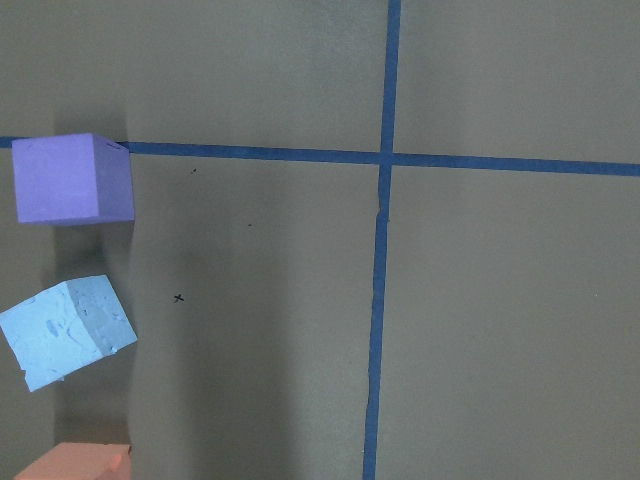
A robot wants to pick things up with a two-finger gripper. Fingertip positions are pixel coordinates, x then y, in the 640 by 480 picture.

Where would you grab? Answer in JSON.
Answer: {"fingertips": [[80, 238], [81, 126]]}

